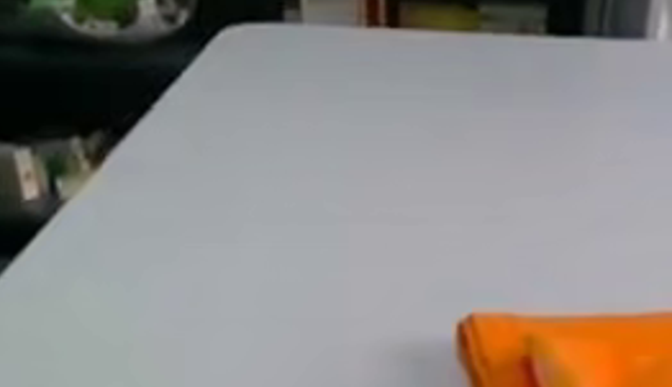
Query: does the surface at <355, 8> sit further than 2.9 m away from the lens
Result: no
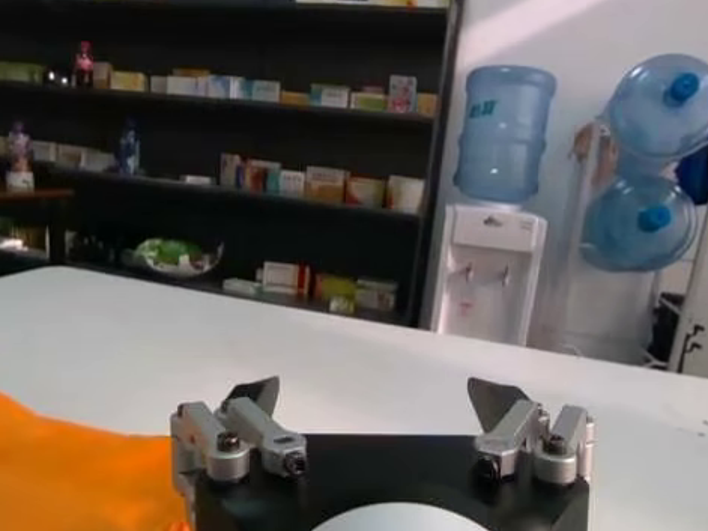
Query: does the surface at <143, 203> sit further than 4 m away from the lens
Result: no
